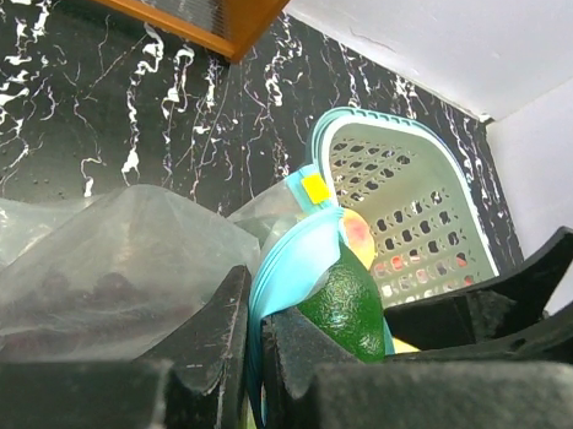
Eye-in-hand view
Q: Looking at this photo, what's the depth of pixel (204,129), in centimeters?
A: 53.3 centimeters
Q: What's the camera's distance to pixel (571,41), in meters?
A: 0.886 meters
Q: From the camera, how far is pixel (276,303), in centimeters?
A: 10.9 centimeters
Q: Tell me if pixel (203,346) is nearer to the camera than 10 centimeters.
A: yes
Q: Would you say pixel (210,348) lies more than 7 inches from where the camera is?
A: no
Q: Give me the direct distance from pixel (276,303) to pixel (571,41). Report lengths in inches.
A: 38.9 inches
